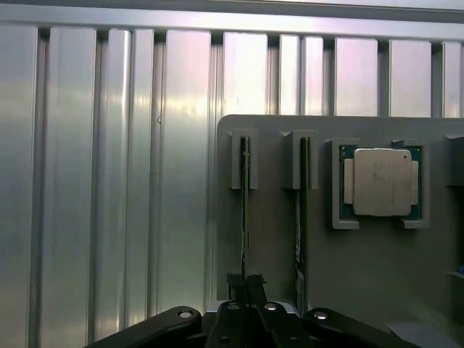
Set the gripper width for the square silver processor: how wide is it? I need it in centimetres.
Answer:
3.8 cm
